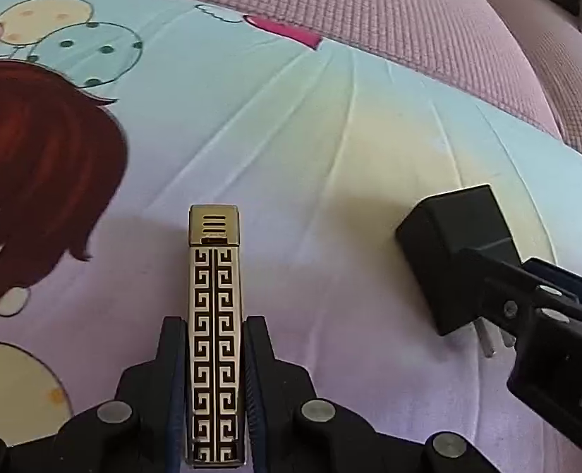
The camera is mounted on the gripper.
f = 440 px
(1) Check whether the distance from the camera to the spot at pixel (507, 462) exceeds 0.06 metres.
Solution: yep
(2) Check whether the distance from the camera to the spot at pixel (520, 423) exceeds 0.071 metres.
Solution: yep
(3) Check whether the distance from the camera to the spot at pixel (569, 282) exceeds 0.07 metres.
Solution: yep
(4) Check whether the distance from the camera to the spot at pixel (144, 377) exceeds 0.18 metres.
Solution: nope
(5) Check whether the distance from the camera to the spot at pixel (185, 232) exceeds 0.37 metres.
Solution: nope
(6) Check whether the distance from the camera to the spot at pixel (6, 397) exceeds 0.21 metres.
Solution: nope
